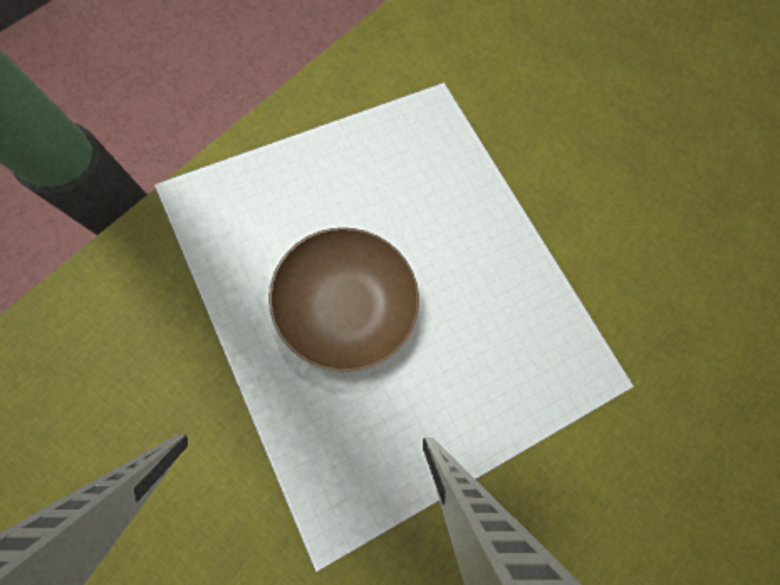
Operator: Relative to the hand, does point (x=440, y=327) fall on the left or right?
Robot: right
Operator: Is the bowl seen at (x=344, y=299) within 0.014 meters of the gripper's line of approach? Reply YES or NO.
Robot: NO
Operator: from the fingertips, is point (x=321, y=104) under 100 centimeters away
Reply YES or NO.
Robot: YES
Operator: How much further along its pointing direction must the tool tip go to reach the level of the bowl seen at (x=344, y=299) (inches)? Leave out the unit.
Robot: 9.7
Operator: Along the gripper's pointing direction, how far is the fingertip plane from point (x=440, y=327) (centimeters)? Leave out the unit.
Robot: 24.3
